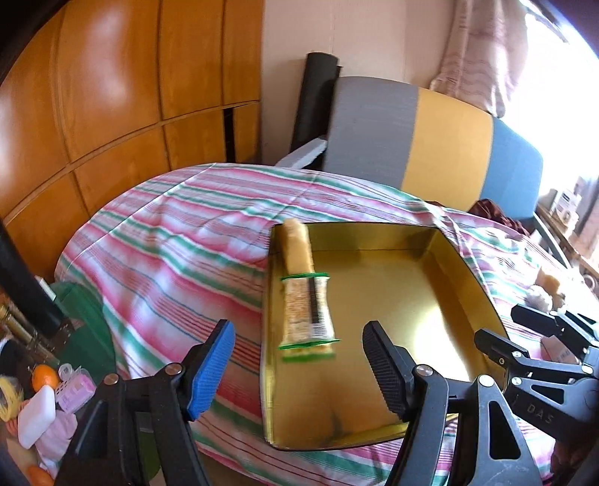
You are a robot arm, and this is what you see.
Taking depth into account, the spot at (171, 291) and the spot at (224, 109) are 1.023 m apart.
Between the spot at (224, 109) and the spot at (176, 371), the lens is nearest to the spot at (176, 371).
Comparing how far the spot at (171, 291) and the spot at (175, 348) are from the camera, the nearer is the spot at (175, 348).
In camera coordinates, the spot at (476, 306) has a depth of 0.240 m.
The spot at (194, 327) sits 0.246 m from the camera.
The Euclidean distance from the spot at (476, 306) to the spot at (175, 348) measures 0.384 m.
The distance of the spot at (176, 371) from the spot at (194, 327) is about 0.198 m.
